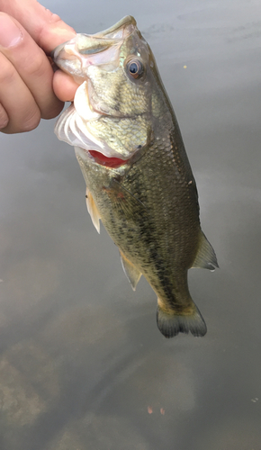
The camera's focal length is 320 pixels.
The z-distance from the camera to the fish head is 248 mm.
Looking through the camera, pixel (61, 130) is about 254 mm away.
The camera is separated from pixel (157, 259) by 331 mm.
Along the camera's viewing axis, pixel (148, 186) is 277 mm out.
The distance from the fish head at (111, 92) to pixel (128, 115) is 22 mm.
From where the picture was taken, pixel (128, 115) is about 257 mm away.
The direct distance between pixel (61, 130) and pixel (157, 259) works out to 156 mm.
